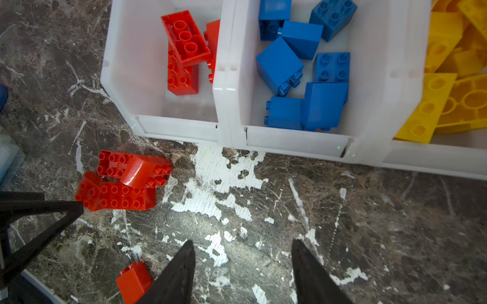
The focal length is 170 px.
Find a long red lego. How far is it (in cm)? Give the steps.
Location: (185, 37)
Endpoints: (173, 13), (197, 64)
Size in the image = √((197 - 173)² + (64 - 13)²) = 56 px
True size ≈ 5.7 cm
Distance from the camera = focal length · true size / size in the image = 170 · 5.7 / 56 = 17.3 cm
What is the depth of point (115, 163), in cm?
22.1
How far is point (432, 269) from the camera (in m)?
0.169
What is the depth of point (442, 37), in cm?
12.3
